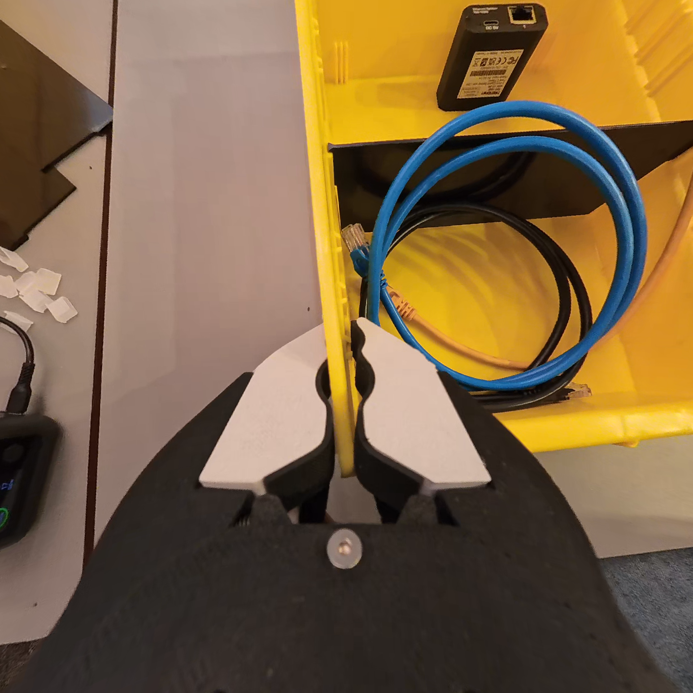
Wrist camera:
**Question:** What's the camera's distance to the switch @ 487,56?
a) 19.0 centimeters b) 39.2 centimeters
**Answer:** a)

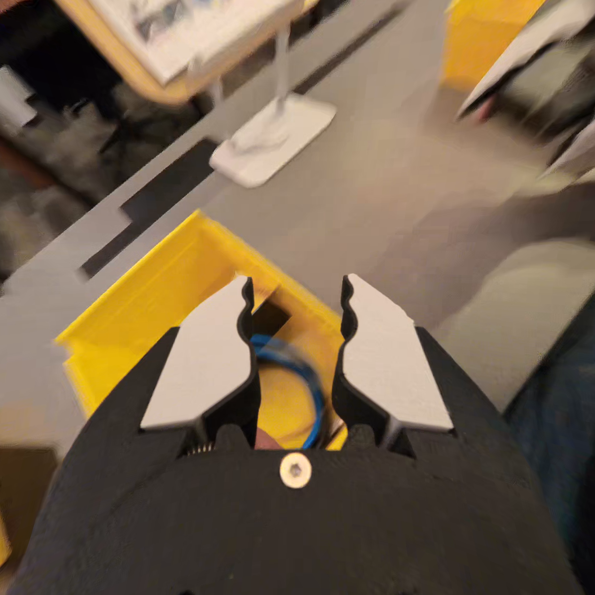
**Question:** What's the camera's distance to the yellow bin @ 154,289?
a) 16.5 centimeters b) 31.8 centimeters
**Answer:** b)

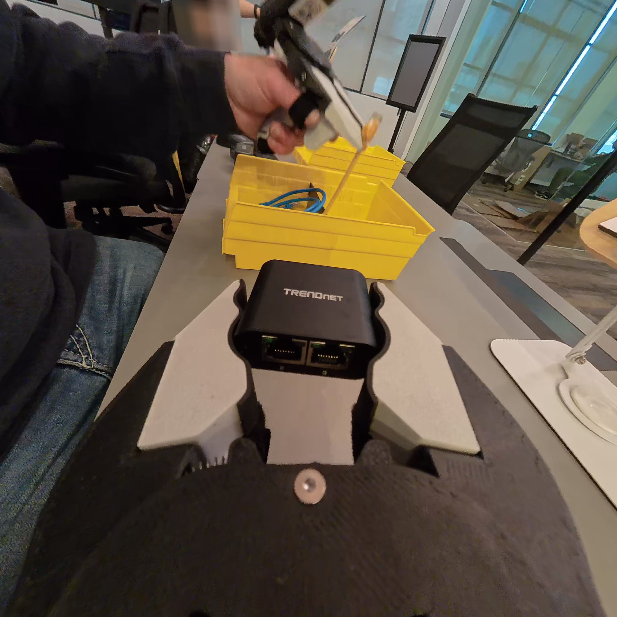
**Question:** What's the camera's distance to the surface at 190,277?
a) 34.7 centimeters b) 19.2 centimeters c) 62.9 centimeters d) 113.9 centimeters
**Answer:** a)

